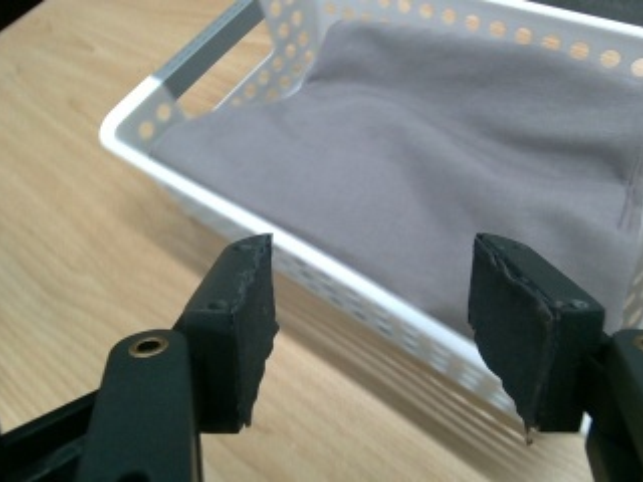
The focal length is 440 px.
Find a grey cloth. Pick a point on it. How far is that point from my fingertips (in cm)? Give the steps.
Where the fingertips would meet: pixel (371, 266), depth ~ 11.2 cm
Grey cloth: pixel (449, 135), depth ~ 23.1 cm
Ahead = object depth - fingertip depth = 23.1 - 11.2 = 11.9 cm
Right of the fingertips ~ 5.0 cm
Down from the fingertips ~ -6.2 cm
Distance = sqrt(ahead**2 + right**2 + down**2) = sqrt(11.9**2 + 5.0**2 + (-6.2)**2) = 14.3 cm
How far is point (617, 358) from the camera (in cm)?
6.4
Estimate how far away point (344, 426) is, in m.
0.202
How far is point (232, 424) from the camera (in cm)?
7.4
